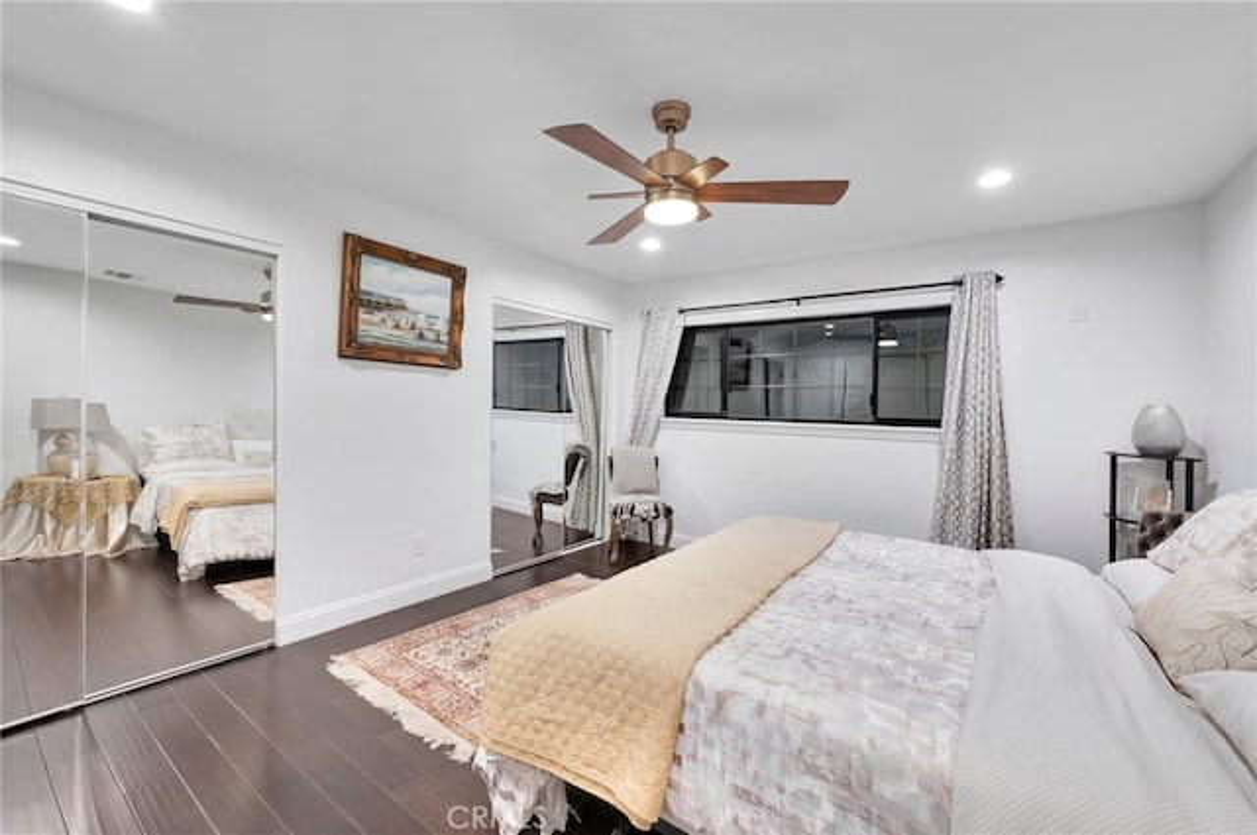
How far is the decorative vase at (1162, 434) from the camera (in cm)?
285.4
